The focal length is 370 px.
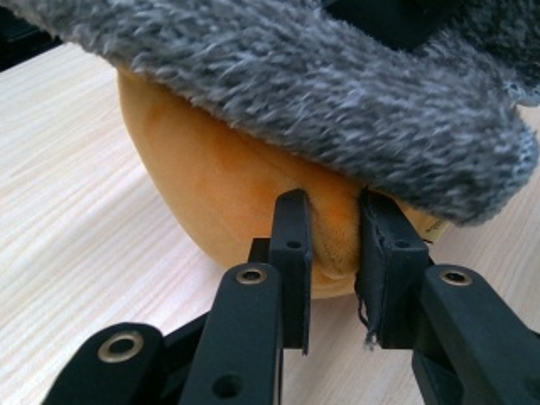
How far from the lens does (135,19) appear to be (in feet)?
0.311

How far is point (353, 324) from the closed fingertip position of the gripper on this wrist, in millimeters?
67

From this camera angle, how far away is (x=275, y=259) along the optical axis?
76 mm

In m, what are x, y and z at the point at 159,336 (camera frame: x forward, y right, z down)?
(0.061, -0.018, 0.022)

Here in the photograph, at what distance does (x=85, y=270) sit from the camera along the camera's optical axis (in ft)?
0.662

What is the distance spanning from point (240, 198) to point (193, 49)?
0.042 m

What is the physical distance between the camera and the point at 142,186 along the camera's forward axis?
0.784 feet

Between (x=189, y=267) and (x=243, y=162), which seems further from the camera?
(x=189, y=267)

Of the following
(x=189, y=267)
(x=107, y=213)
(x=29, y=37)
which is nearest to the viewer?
(x=189, y=267)

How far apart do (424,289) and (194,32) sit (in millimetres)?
82

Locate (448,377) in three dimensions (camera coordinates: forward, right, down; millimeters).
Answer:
(65, 33, 33)

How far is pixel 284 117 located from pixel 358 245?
39mm

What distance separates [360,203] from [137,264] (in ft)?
0.466

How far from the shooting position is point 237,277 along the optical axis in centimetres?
7.1

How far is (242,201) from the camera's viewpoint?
10.9cm

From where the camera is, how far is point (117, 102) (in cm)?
31.2

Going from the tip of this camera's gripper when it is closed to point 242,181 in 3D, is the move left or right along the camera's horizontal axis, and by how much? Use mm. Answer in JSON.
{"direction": "left", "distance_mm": 27}

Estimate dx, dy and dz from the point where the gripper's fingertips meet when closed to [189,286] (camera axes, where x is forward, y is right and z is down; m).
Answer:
(0.073, -0.058, 0.034)

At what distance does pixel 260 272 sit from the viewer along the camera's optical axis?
72 mm

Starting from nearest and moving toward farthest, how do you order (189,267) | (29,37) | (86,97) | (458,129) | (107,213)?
(458,129), (189,267), (107,213), (86,97), (29,37)

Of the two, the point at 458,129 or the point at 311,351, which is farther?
the point at 311,351

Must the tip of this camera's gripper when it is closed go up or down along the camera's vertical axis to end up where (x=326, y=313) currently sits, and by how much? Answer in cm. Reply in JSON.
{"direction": "down", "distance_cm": 4.2}

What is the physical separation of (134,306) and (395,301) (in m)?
0.143

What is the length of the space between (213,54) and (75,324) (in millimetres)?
151

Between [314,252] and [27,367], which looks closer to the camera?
[314,252]

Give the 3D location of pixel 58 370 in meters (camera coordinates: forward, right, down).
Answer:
(0.168, -0.093, 0.074)

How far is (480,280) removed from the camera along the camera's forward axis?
0.219 feet
